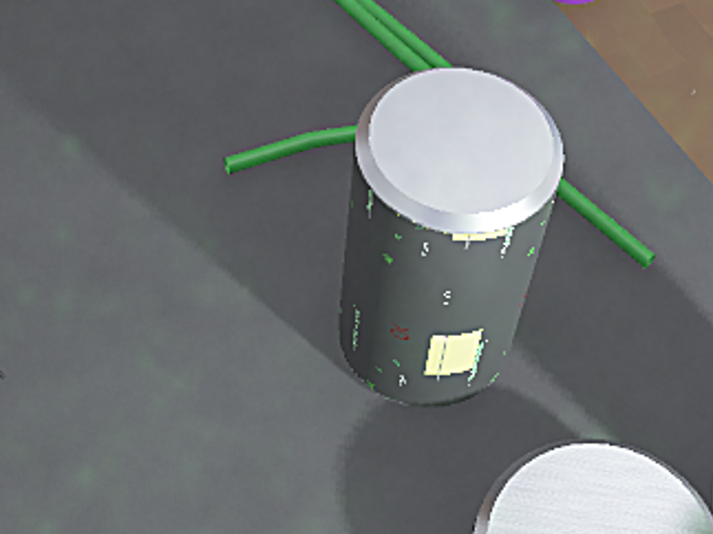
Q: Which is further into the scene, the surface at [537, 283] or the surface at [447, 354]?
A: surface at [537, 283]
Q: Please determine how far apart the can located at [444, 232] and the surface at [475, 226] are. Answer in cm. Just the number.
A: 1.0
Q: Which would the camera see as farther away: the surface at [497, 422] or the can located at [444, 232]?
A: surface at [497, 422]
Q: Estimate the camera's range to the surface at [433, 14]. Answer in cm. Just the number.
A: 62.0
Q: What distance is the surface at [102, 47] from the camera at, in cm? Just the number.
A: 59.7
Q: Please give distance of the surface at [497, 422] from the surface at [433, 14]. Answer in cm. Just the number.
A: 20.7
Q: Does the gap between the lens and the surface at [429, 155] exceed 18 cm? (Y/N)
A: Y
